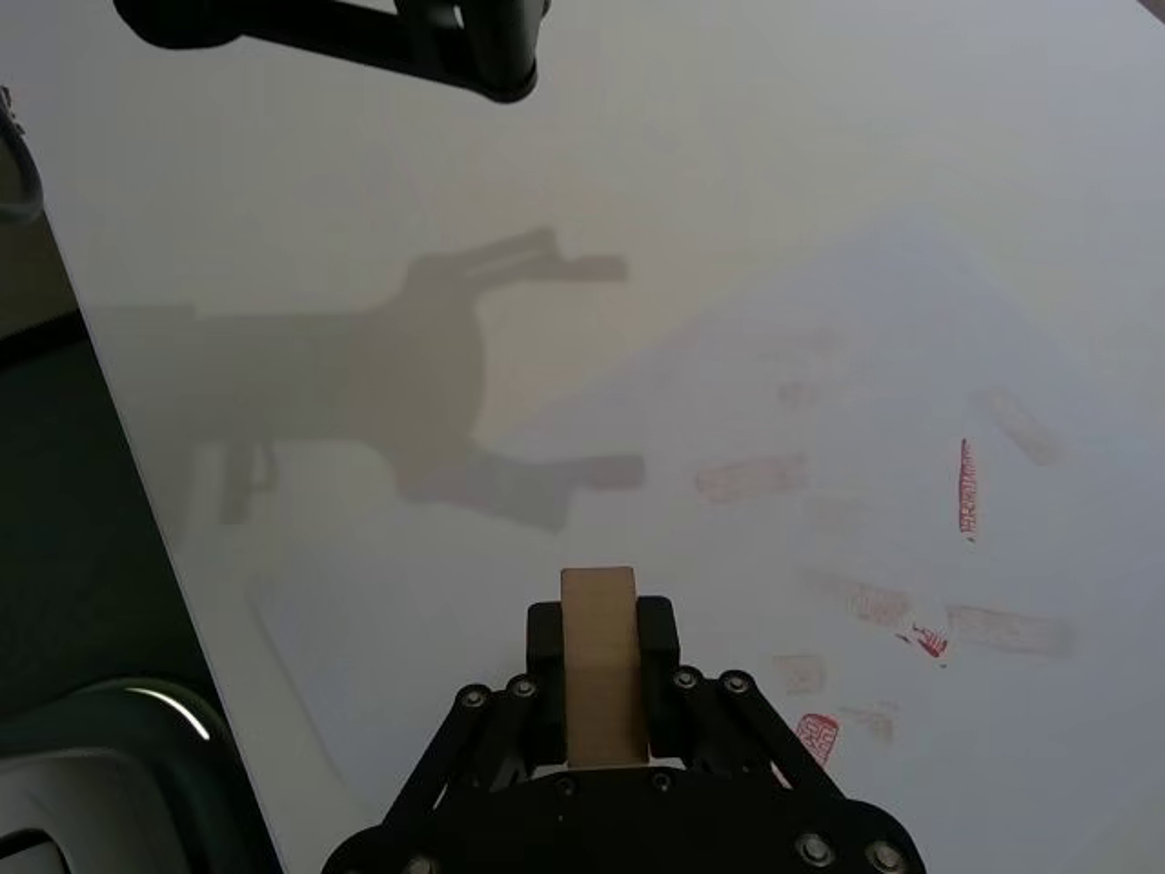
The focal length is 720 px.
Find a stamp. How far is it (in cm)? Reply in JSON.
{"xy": [767, 474], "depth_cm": 26.3}
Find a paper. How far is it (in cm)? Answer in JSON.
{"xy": [892, 518], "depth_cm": 25.7}
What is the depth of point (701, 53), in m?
0.335
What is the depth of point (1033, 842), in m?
0.220
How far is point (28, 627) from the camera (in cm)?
100.1
